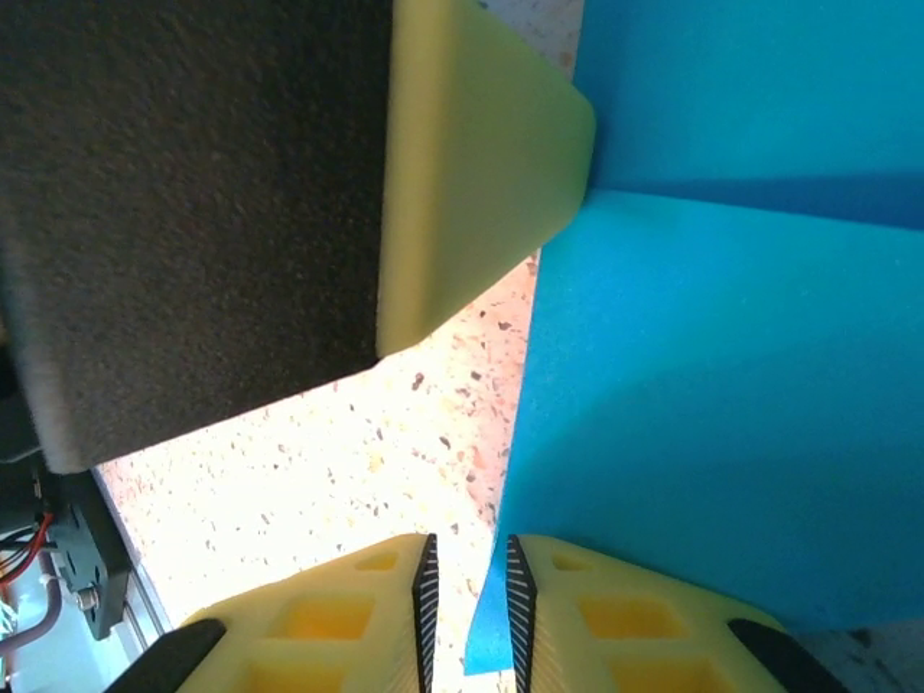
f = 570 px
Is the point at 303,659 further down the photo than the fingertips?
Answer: Yes.
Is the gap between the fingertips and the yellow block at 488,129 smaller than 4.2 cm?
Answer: No.
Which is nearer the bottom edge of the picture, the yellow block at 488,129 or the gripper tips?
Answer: The gripper tips.
